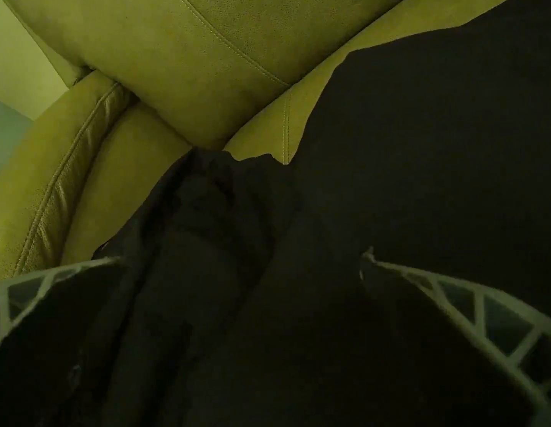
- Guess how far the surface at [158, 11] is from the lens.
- 34.7 cm.
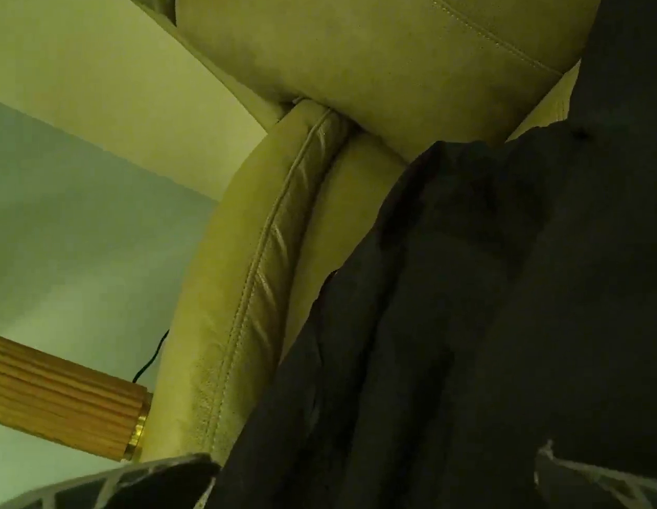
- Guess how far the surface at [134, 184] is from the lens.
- 144.6 cm.
